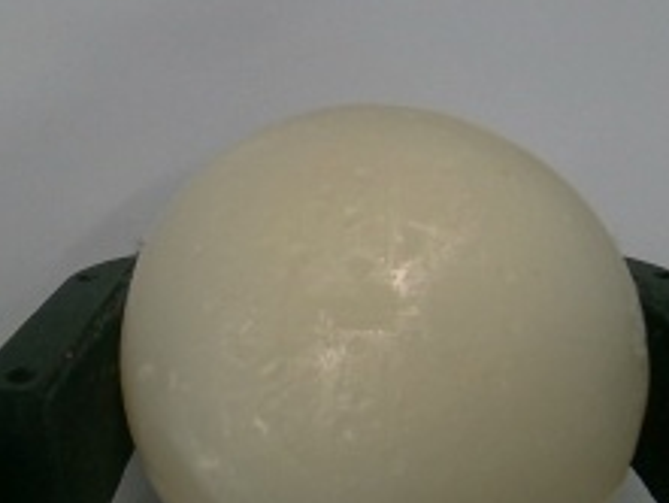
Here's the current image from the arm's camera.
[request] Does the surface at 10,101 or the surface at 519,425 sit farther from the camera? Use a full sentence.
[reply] In this photo, of the surface at 10,101 and the surface at 519,425, the more distant one is the surface at 10,101.
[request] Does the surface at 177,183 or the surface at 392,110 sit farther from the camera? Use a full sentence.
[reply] In this photo, of the surface at 177,183 and the surface at 392,110, the more distant one is the surface at 177,183.
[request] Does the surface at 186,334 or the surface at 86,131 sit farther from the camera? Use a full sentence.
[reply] In this photo, of the surface at 186,334 and the surface at 86,131, the more distant one is the surface at 86,131.
